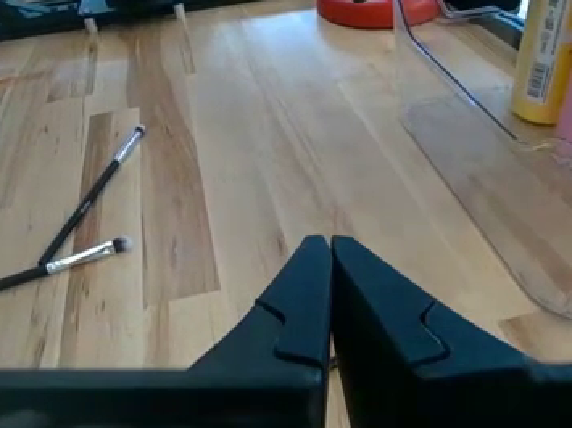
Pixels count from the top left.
Give the vertical distance between the gripper's pointing direction and the yellow bottle at column 567, row 7 in the hand-mounted camera view.
Options: up: 3.3 centimeters | down: 3.3 centimeters
up: 3.3 centimeters

Does the yellow bottle at column 567, row 7 lie on the left-hand or right-hand side of the gripper?
Options: left | right
right

Would a 20 centimeters advance of the TCP along its approach vector fall short of the yellow bottle at column 567, row 7?
Options: Yes | No
Yes

